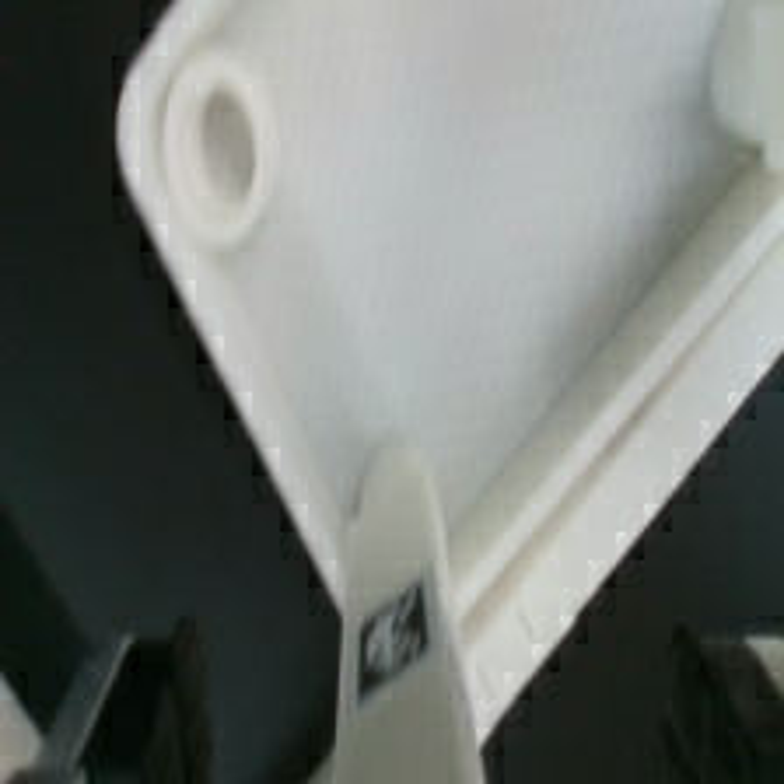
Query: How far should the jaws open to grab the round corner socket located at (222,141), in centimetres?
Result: Around 4 centimetres across.
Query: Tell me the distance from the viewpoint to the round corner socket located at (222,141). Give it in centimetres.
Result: Maybe 20 centimetres.
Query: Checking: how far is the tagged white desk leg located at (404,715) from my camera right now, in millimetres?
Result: Estimated at 136 millimetres.
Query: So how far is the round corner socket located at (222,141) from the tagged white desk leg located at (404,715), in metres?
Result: Roughly 0.13 metres.
